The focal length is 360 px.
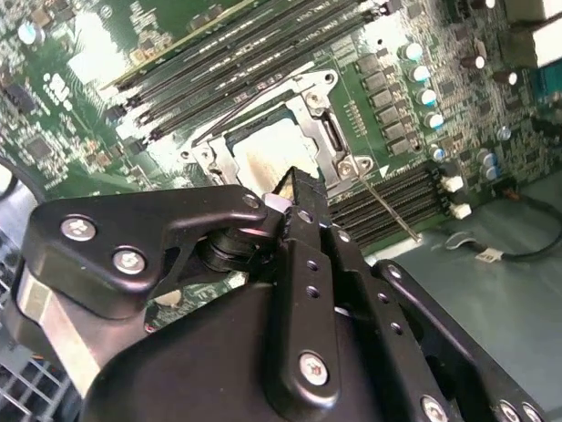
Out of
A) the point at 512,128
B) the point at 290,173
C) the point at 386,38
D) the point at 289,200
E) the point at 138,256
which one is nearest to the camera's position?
the point at 138,256

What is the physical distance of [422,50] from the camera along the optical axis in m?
0.192

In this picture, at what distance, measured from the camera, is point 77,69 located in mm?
195

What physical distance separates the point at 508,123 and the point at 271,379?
224 mm

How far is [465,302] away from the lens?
19.2cm

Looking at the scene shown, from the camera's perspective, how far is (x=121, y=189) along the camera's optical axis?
0.226 metres

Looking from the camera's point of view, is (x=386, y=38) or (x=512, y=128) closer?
(x=386, y=38)

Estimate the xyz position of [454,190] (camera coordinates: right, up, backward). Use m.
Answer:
(0.103, 0.012, -0.215)

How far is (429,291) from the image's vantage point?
0.210 m

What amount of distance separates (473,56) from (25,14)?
0.775ft

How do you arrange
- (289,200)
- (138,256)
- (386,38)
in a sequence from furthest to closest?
(386,38)
(289,200)
(138,256)

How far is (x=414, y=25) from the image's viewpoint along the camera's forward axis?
0.192 meters

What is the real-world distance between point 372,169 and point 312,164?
4.0 cm

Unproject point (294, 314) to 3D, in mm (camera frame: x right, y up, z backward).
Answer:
(3, -22, -75)

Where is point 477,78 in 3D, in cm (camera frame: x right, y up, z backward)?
(11.3, 7.6, -20.6)

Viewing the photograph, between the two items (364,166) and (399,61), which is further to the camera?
(364,166)

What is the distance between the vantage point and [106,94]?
0.659 feet

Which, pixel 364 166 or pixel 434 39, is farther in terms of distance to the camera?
pixel 364 166

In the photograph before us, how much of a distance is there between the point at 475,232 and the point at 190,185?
0.181m

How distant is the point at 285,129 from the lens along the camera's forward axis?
20.6 cm

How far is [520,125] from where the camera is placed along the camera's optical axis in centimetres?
21.9

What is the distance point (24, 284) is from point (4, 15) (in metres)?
0.184

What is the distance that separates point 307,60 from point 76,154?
5.80 inches
